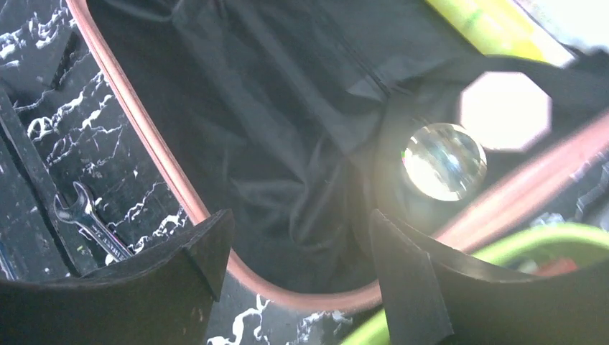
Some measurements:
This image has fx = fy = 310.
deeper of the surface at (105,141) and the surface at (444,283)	surface at (105,141)
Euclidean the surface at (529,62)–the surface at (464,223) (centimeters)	15.2
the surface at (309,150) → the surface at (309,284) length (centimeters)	13.0
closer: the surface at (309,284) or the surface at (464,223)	surface at (464,223)
